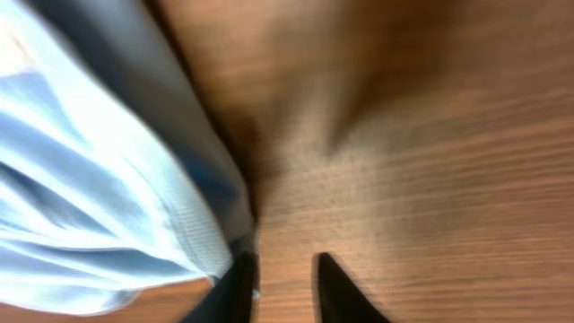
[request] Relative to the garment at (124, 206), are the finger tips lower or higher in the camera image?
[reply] lower
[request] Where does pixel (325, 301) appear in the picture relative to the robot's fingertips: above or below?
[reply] below
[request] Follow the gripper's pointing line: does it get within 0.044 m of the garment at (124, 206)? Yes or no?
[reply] no
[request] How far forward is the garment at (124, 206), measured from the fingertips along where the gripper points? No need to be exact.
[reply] 1 in
